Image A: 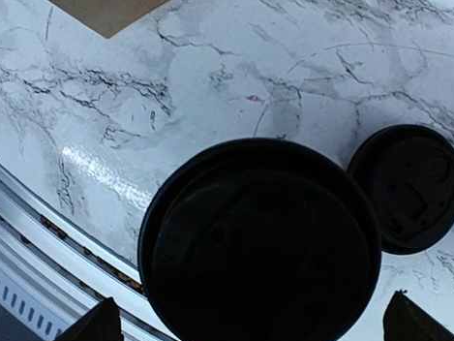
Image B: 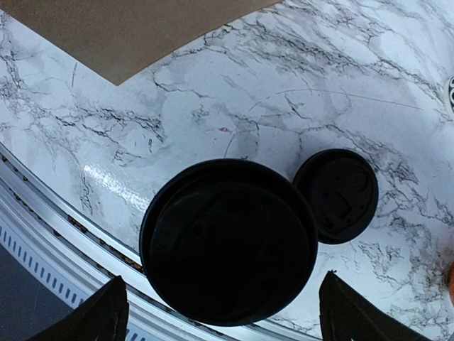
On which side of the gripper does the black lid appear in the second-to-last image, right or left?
Right.
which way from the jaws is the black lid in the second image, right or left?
Right.
